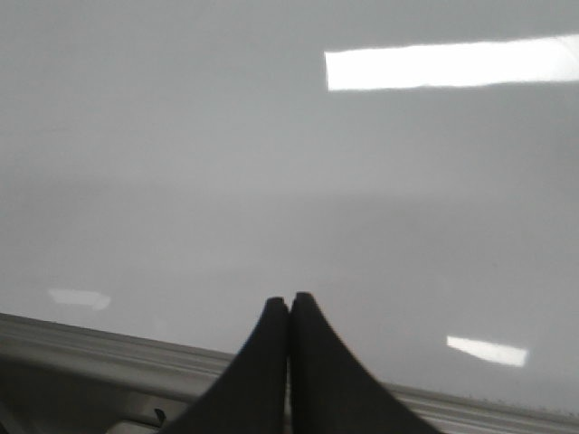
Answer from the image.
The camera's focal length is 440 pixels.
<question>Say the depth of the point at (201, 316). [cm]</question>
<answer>23.6</answer>
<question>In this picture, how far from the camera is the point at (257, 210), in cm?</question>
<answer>23.1</answer>
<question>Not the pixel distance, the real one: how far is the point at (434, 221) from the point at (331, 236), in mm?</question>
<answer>50</answer>
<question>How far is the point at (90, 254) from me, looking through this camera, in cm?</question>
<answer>25.2</answer>
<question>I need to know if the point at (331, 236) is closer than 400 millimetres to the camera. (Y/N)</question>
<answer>Y</answer>
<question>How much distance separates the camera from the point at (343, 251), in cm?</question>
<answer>22.1</answer>
